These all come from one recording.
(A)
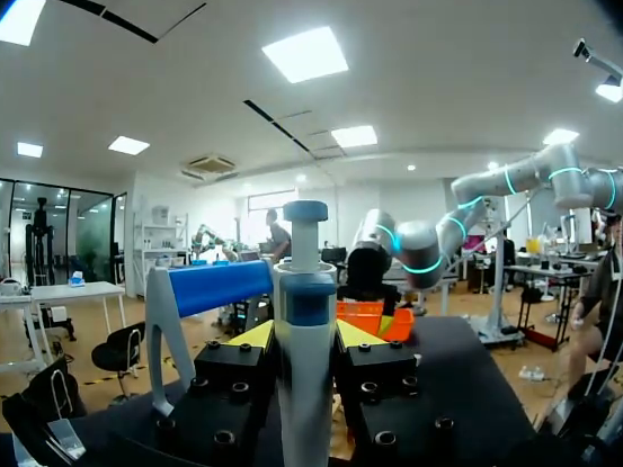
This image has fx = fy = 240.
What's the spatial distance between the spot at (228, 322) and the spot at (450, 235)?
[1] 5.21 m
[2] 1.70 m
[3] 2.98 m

3

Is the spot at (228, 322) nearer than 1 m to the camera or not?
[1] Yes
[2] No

2

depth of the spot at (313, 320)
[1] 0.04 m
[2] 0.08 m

2

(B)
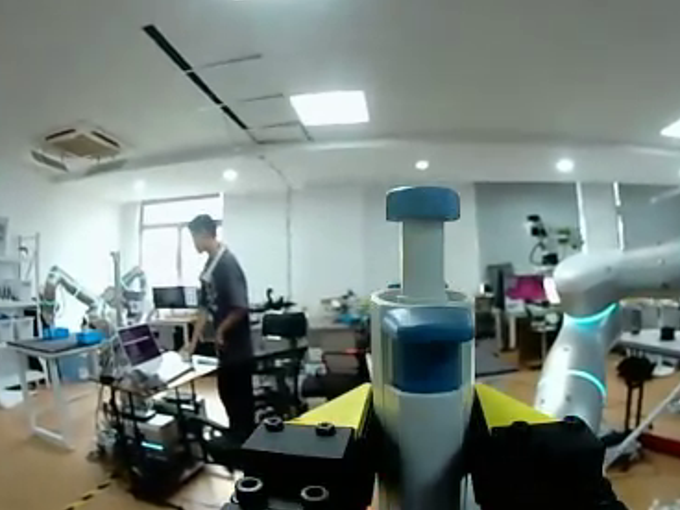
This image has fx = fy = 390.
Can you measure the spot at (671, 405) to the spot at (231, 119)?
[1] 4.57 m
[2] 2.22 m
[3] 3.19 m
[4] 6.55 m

1

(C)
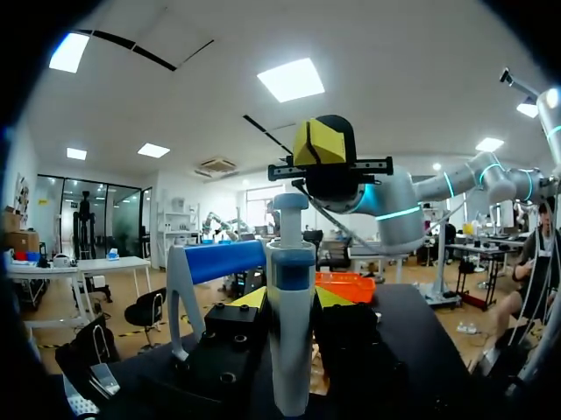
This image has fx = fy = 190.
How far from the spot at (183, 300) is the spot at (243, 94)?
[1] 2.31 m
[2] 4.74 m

1

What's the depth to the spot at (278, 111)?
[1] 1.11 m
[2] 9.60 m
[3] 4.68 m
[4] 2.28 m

4

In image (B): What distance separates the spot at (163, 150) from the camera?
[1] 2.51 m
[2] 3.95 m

2

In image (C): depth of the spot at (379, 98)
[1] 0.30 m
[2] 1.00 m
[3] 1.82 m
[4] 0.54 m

3

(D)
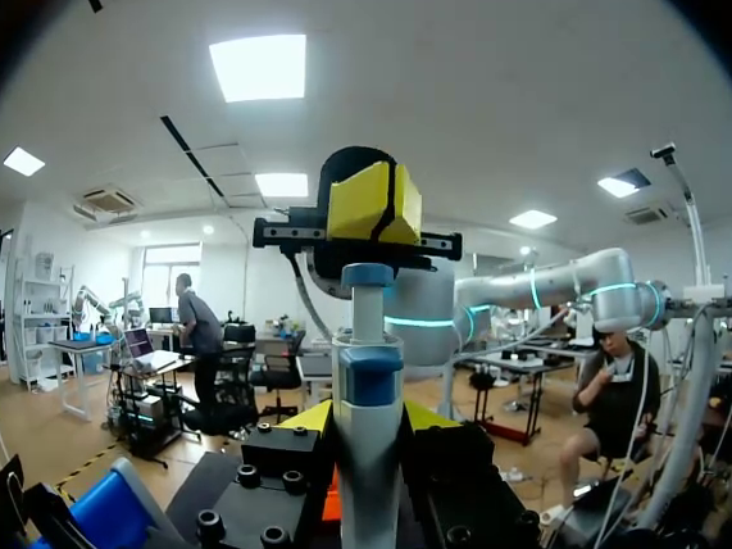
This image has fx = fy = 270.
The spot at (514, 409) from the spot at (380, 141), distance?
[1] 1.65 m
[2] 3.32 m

2

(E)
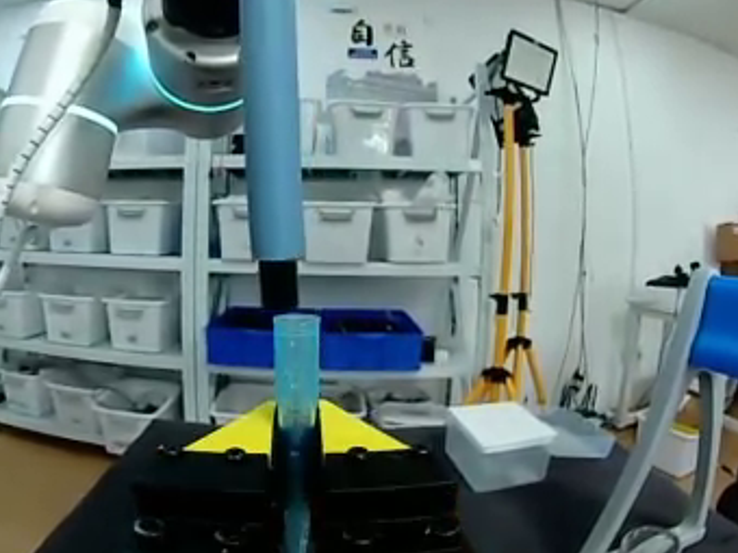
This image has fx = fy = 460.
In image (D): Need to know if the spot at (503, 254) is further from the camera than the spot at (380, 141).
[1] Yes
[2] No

1

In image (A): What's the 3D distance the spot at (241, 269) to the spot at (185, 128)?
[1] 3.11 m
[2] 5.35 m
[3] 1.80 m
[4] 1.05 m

1

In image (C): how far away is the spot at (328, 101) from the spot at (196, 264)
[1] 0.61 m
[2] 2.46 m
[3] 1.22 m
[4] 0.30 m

2

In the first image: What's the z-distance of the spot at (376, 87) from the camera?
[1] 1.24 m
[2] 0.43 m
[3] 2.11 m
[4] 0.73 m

3

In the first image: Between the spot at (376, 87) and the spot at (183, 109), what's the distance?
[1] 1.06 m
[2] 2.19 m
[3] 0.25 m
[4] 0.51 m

2

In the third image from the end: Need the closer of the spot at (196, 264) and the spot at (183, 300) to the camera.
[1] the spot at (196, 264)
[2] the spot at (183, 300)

2

